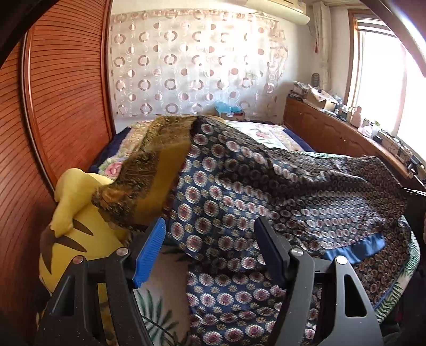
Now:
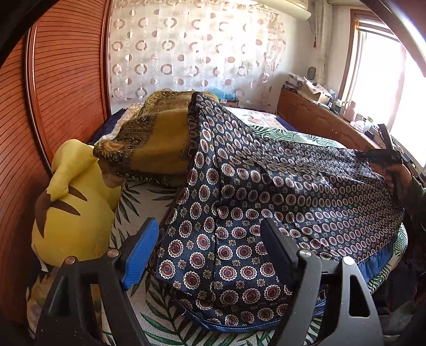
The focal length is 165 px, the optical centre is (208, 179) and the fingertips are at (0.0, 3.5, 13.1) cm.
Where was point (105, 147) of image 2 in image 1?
[103, 197]
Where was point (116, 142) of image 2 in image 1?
[116, 188]
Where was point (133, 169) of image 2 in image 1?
[136, 223]
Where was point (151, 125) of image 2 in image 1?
[153, 166]
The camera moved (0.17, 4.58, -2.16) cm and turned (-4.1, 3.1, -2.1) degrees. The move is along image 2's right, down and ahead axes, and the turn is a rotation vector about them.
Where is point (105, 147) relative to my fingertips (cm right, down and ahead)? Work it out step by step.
Same point in image 1: (103, 197)
Lens distortion: too large to triangulate
Estimated depth: about 17.9 cm
Right of the camera: about -13.3 cm
Down from the camera: about -4.0 cm
From the fingertips = (right, down, depth) - fingertips = (-13.3, -4.0, 17.9) - (0.0, 3.5, 13.1) = (-13.3, -7.5, 4.8) cm
If I closed now, would that point be between the fingertips? no
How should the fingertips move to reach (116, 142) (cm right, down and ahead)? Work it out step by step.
Same point in image 1: (116, 188)
Lens distortion: too large to triangulate
Estimated depth: about 20.0 cm
Right of the camera: about -12.8 cm
Down from the camera: about -5.1 cm
From the fingertips = (right, down, depth) - fingertips = (-12.8, -5.1, 20.0) - (0.0, 3.5, 13.1) = (-12.8, -8.6, 6.9) cm
If I closed now, would that point be between the fingertips? no
